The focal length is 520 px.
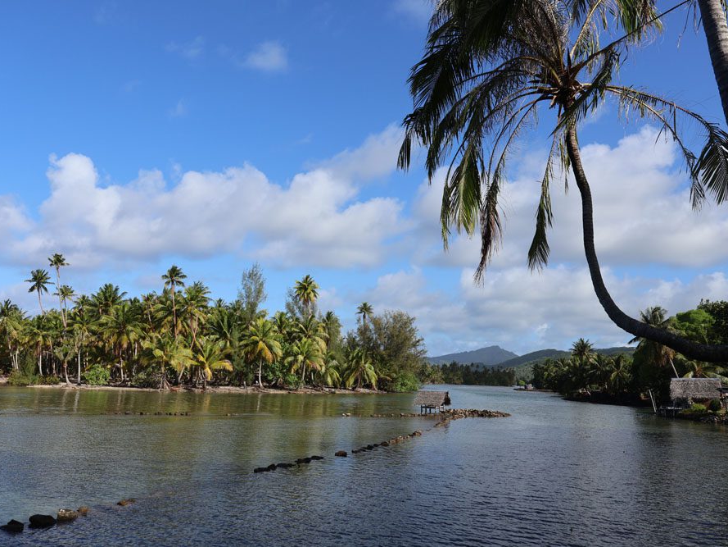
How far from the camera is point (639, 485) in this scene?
17.7 m

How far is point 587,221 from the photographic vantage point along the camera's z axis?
7.88 meters

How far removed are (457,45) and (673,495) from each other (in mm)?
15372

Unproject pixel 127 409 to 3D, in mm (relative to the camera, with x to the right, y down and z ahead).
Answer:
(-17376, 9982, 38419)

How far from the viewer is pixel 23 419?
29.6 metres

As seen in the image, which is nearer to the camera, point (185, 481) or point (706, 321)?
point (185, 481)

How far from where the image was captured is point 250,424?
105 ft

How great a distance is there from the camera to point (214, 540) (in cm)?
1051

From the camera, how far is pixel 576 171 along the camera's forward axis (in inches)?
324

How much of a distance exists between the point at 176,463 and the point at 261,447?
5.06m

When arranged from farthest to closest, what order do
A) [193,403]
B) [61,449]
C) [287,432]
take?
[193,403]
[287,432]
[61,449]

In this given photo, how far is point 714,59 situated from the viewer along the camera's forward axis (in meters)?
5.93

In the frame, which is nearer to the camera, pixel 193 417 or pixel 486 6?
pixel 486 6

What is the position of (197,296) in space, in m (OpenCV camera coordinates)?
(-22.88, 3.16, 72.02)

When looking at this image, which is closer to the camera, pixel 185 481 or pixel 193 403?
pixel 185 481

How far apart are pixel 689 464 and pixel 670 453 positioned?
10.8ft

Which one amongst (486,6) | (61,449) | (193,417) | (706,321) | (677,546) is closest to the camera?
(486,6)

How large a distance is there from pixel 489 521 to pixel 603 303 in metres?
7.82

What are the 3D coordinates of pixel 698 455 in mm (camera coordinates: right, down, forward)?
(15937, 8673, 24941)

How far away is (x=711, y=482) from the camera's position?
18.3 metres

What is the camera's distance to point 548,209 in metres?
10.3

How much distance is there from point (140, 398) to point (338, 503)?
139ft

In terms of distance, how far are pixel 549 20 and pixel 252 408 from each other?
135 ft
